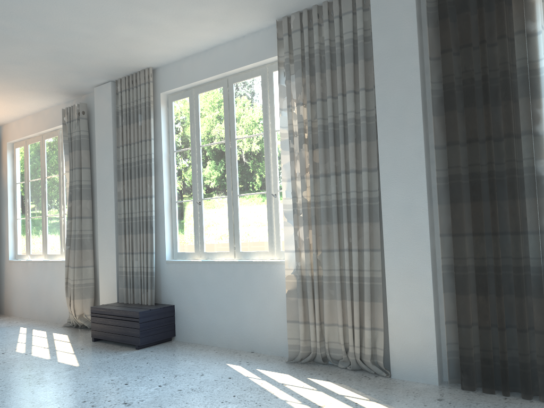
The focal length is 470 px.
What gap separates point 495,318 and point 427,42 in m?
2.16

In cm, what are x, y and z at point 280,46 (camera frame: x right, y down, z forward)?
(8, -158, 454)

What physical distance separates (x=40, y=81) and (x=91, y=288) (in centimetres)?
274

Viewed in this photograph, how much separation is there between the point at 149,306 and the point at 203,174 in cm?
163

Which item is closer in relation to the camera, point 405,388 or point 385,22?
point 405,388

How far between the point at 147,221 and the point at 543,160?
13.4ft

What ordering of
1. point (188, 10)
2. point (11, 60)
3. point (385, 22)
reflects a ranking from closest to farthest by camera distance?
point (385, 22) < point (188, 10) < point (11, 60)

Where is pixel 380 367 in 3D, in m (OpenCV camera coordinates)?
(0.88, 1.29, 3.84)

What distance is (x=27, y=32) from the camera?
4.55m

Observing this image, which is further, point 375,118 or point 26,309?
point 26,309

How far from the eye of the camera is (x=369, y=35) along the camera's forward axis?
13.1 ft

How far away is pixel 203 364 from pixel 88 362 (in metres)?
1.20

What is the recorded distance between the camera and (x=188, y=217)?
5.48m

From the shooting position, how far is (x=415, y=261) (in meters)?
3.63

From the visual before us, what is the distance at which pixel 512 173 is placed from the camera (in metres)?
3.22

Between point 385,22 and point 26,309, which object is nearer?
point 385,22

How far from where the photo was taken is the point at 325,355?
13.7 feet

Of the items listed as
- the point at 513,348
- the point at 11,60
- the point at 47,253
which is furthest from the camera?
the point at 47,253

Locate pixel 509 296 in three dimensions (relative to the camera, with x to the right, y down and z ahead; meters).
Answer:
(1.69, 0.61, 3.34)

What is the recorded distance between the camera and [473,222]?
3.37 m

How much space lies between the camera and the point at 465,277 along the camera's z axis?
3.40 meters

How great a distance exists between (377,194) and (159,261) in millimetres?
2909

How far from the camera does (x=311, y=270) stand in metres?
4.23
